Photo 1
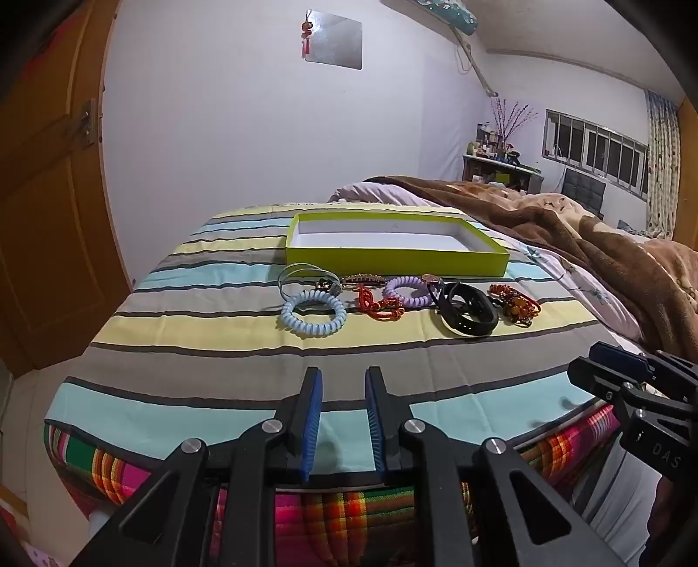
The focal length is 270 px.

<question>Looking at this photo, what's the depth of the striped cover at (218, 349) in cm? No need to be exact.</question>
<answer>around 19 centimeters</answer>
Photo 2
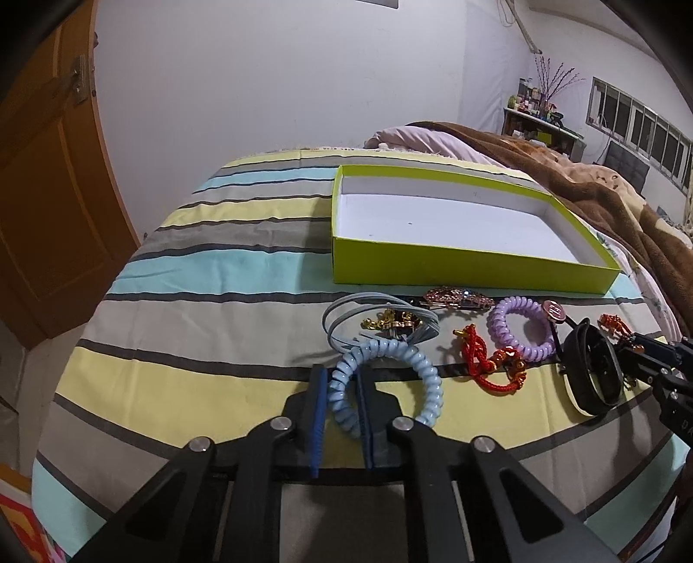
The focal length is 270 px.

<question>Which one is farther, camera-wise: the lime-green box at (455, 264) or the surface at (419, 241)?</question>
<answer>the surface at (419, 241)</answer>
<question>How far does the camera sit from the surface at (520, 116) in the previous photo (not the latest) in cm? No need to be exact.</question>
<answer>around 177 centimeters</answer>
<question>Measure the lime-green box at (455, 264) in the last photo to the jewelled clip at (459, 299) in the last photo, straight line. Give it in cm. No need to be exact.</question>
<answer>around 2 centimeters</answer>
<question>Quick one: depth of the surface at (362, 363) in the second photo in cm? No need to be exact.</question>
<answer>around 13 centimeters</answer>
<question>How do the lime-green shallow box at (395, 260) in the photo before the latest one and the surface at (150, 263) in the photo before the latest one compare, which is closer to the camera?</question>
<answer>the lime-green shallow box at (395, 260) in the photo before the latest one</answer>
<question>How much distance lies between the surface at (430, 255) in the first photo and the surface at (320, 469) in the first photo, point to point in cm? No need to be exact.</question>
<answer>around 25 centimeters</answer>
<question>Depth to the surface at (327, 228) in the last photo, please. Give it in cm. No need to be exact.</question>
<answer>around 23 centimeters</answer>
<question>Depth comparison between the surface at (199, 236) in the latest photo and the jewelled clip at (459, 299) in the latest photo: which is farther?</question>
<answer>the surface at (199, 236) in the latest photo</answer>
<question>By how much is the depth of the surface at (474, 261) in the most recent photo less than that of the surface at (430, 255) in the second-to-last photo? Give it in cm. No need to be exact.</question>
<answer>13 centimeters</answer>
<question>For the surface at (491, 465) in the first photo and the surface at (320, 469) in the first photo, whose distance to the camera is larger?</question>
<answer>the surface at (320, 469) in the first photo</answer>
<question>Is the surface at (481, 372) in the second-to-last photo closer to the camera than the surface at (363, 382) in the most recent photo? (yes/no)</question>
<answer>no</answer>
